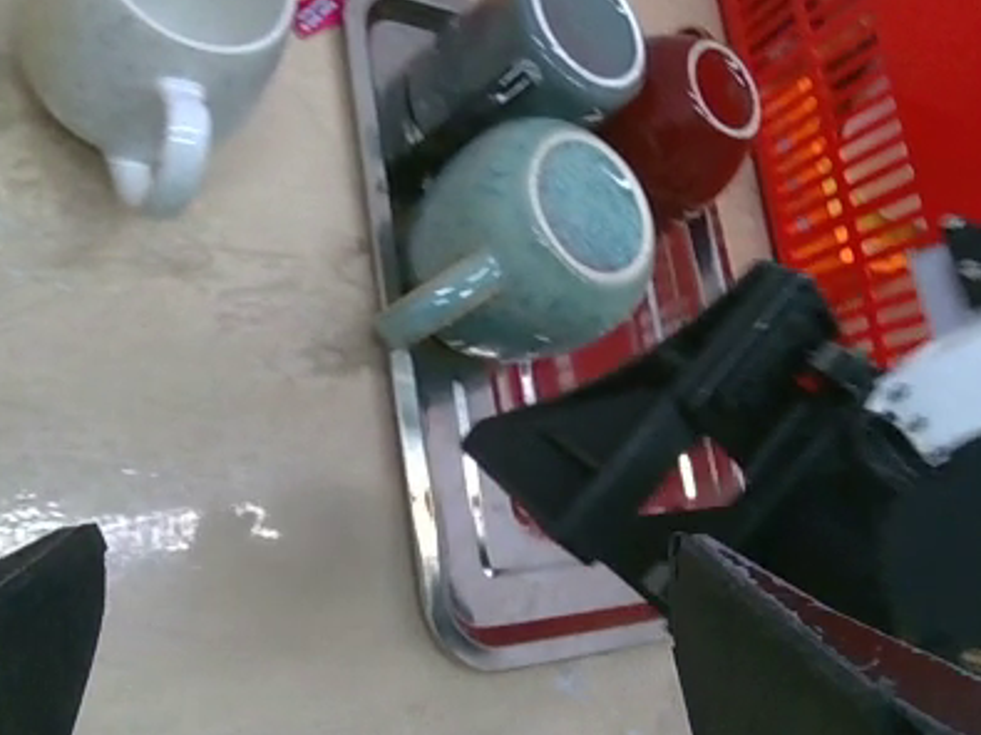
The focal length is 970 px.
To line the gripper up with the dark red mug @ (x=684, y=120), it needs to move 5.5 in right.
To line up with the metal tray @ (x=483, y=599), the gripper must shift right.
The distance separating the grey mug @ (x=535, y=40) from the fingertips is 13.3 in.
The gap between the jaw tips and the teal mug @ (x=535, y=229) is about 10.5 in.
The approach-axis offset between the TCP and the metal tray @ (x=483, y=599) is 5.4 in.
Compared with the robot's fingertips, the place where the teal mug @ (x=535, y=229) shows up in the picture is higher.
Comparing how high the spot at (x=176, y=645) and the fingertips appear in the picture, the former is lower.
